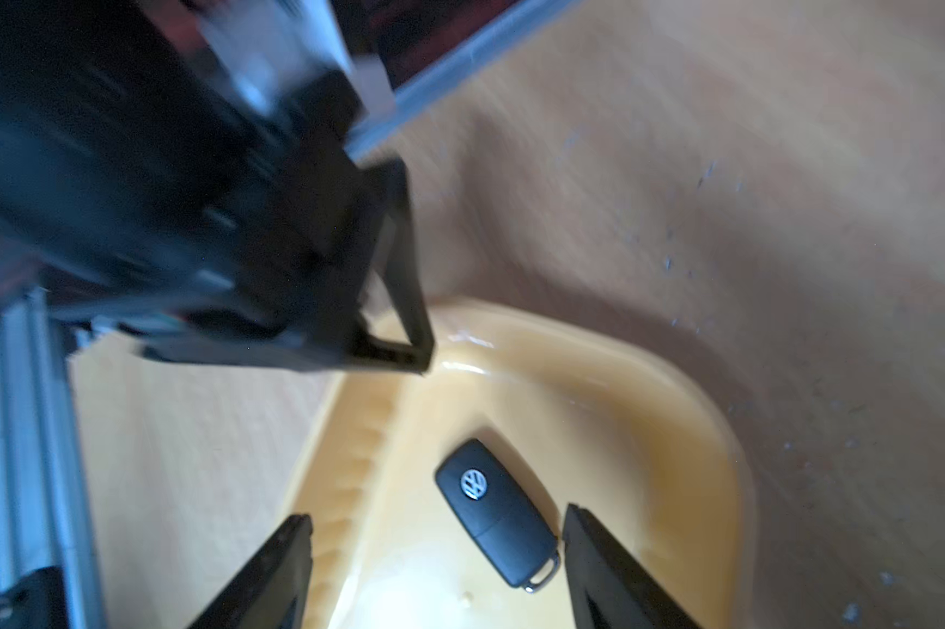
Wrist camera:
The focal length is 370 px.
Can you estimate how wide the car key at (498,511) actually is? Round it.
0.03 metres

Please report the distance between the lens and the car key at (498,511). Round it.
0.18 metres

